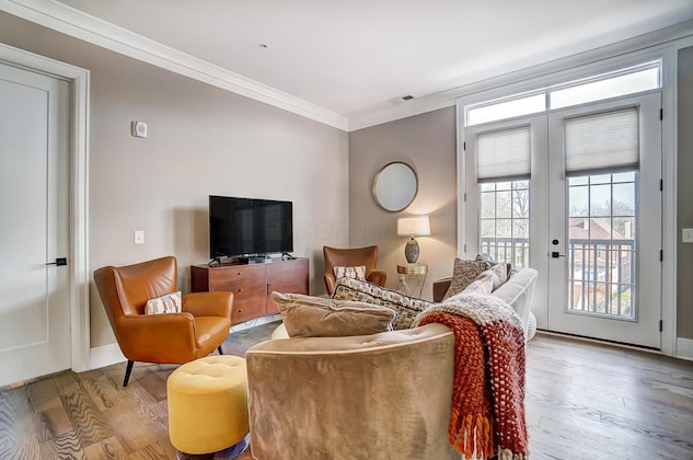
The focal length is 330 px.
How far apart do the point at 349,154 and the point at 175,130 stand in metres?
2.59

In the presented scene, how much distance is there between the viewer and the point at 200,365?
6.02 ft

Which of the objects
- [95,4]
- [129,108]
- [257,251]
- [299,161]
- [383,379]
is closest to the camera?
[383,379]

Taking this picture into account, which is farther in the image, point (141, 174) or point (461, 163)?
point (461, 163)

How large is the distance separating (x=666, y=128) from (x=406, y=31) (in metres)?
2.41

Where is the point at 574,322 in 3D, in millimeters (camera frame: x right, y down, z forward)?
(2310, 938, 3315)

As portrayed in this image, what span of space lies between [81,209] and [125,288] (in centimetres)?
75

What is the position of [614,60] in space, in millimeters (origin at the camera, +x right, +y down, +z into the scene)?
(2504, -1581, 3048)

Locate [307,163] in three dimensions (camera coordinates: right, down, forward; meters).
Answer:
(-0.54, -0.91, 4.47)

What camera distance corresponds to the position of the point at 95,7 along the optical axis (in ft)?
8.04

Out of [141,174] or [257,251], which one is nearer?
[141,174]

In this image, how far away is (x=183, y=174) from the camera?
127 inches

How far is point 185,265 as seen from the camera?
3.23m

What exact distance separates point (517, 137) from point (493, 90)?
24.3 inches

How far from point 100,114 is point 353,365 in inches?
117

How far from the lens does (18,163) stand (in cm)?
239

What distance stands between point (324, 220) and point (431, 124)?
1948 mm

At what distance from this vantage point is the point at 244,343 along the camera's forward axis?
3.29 m

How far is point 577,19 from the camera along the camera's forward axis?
2.66 metres

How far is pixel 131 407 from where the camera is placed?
2086 millimetres

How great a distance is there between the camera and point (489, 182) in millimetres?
3793

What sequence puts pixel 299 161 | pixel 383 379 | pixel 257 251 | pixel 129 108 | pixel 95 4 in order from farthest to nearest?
pixel 299 161 > pixel 257 251 > pixel 129 108 > pixel 95 4 > pixel 383 379

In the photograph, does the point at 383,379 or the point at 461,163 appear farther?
the point at 461,163
